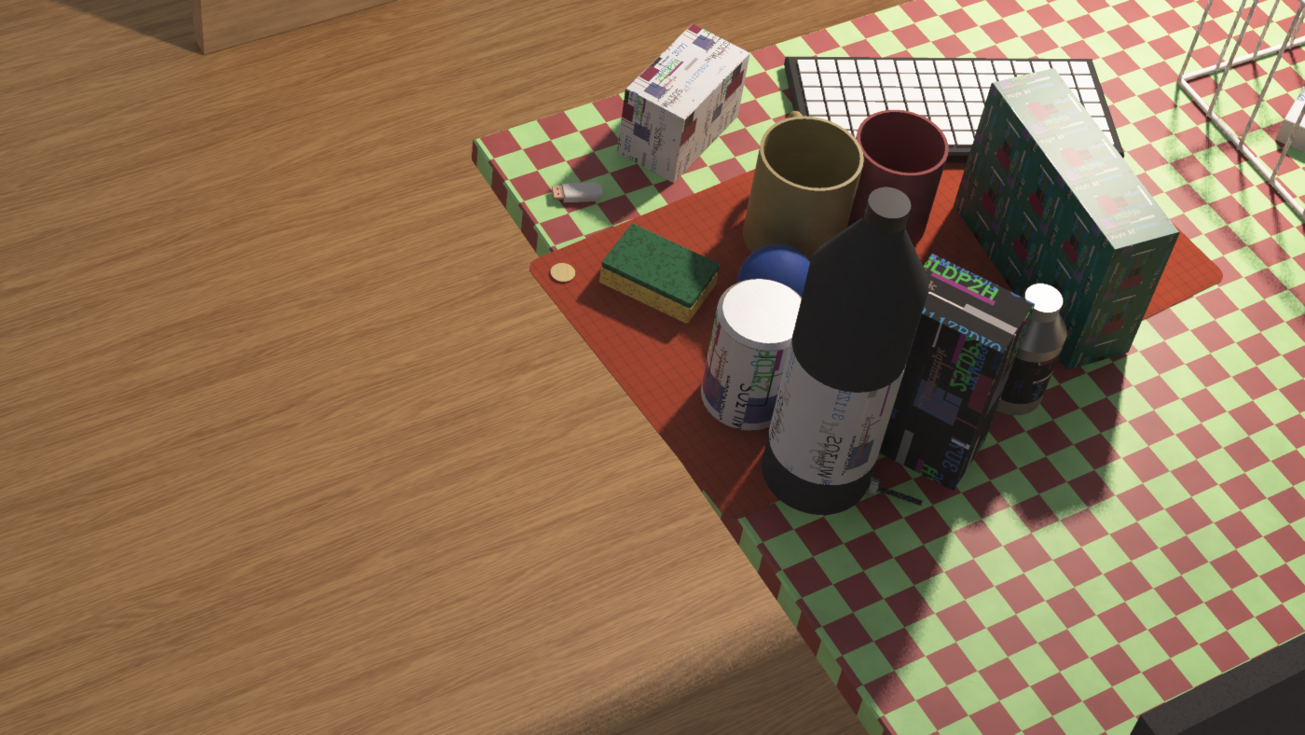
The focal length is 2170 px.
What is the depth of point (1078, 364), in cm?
184.0
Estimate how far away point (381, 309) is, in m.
3.004
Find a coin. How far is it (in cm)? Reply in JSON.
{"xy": [562, 272], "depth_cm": 184.6}
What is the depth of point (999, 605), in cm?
167.9
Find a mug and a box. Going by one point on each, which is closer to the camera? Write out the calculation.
Mug: pixel (902, 153), depth ≈ 191.7 cm
Box: pixel (954, 372), depth ≈ 165.2 cm
Depths: 165.2 < 191.7
Closer to the camera: box
